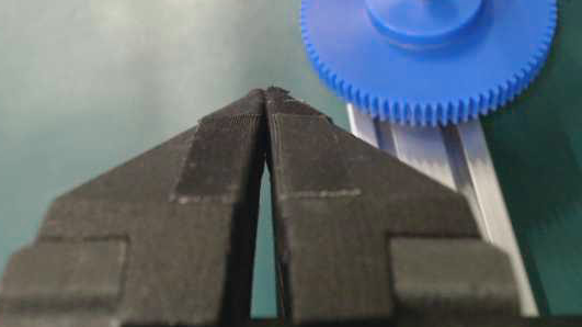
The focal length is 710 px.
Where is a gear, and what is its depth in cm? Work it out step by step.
Position in the image: (429, 18)
Opposite edges: (300, 23), (556, 23)
Size in pixels = 556 − 300 = 256 px
True size ≈ 11.7 cm
Depth = focal length × true size / size in pixels = 710 × 11.7 / 256 = 32.4 cm
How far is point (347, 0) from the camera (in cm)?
34.8
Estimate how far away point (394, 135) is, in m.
0.341
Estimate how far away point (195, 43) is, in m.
0.416
